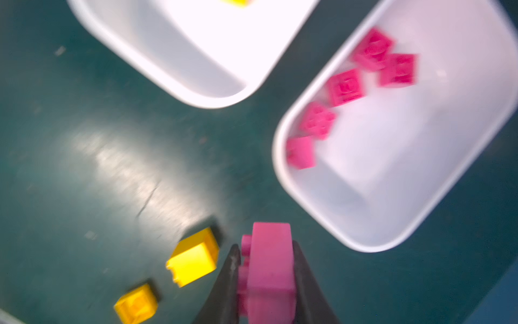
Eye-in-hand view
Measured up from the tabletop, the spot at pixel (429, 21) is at 0.03 meters.
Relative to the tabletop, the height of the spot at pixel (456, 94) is 0.02 meters.
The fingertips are 0.13 meters off the tabletop.
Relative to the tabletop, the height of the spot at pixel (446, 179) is 0.07 meters.
